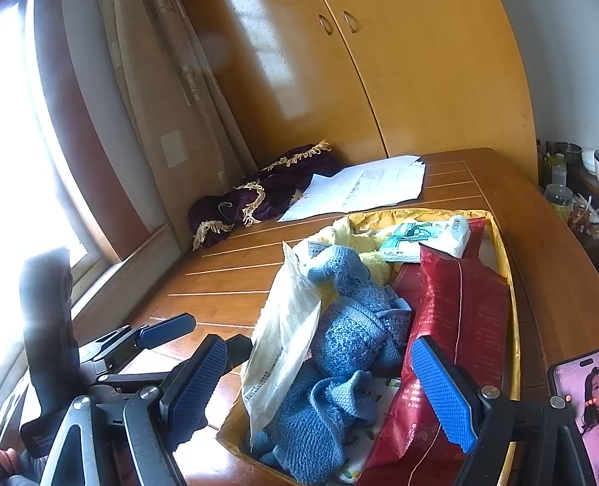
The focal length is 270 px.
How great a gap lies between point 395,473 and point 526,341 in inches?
5.87

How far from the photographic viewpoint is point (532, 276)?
18.8 centimetres

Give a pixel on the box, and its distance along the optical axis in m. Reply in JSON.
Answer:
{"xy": [497, 243], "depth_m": 0.203}

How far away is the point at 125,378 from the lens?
105mm

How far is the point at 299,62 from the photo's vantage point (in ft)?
1.925

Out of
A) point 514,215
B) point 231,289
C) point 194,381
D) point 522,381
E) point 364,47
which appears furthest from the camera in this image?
point 364,47

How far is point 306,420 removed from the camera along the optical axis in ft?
0.408

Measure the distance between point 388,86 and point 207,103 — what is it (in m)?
0.496

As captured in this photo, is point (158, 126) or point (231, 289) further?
point (158, 126)

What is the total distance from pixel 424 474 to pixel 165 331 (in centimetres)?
21.5

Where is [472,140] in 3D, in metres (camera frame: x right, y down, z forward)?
(0.424, -0.267, 0.530)

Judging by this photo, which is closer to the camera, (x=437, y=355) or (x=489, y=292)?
(x=437, y=355)

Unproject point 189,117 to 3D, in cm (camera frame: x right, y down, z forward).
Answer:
(-29.0, -33.0, 60.2)

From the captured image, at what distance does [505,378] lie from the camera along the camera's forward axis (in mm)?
119

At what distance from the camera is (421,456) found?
0.298 feet

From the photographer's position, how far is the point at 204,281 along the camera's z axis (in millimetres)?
458

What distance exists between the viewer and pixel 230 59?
632mm

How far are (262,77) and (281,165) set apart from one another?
27.4 centimetres
